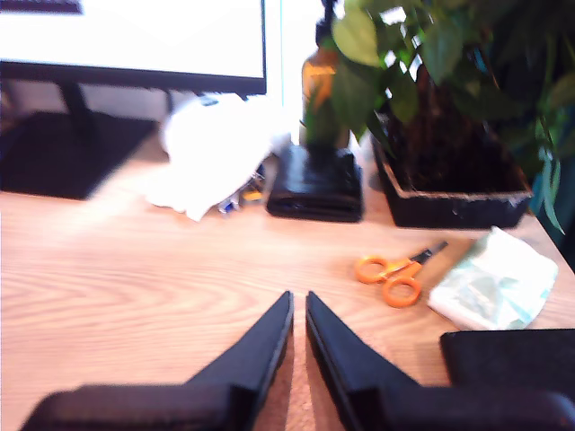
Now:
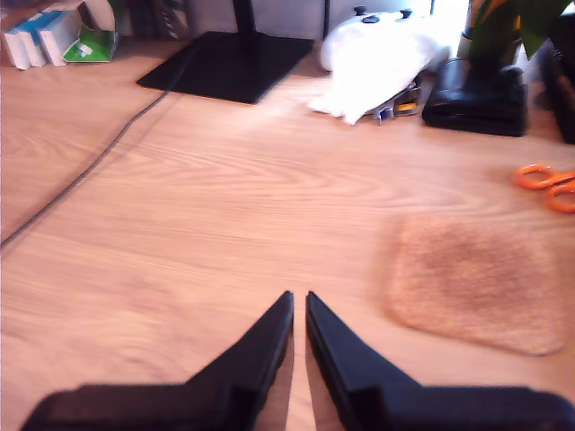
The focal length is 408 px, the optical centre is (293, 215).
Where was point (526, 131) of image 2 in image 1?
[363, 216]
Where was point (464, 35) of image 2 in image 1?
[302, 123]
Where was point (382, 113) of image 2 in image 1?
[227, 207]
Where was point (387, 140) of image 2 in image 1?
[234, 236]
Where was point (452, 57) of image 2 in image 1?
[294, 140]
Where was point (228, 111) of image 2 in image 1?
[53, 212]
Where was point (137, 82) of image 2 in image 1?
out of view
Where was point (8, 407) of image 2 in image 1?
out of view
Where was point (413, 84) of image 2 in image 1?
[258, 175]
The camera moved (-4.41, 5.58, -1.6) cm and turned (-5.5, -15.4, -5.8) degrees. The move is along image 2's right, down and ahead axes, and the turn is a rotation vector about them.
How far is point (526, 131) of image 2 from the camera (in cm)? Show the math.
Match in image 1: (363, 216)
Lens distortion: small
With the camera's turn undone = (363, 216) rotated by (5.5, 15.4, 5.8) degrees = (486, 189)
Disparity in y = 189 - 131 = 58 px
Pixels from centre = 189 - 215 = -26 px
Depth = (focal length * move down - pixels from centre * move ahead) / disparity = (408 * 5.58 - (-26) * (-1.6)) / 58 = (2276.64 - 41.6) / 58 = 2235.04 / 58 = 38.5 cm
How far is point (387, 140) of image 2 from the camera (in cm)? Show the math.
Match in image 1: (234, 236)
Lens distortion: small
With the camera's turn undone = (234, 236) rotated by (5.5, 15.4, 5.8) degrees = (344, 196)
Disparity in y = 196 - 140 = 56 px
Pixels from centre = 196 - 215 = -19 px
Depth = (focal length * move down - pixels from centre * move ahead) / disparity = (408 * 5.58 - (-19) * (-1.6)) / 56 = (2276.64 - 30.4) / 56 = 2246.24 / 56 = 40.1 cm
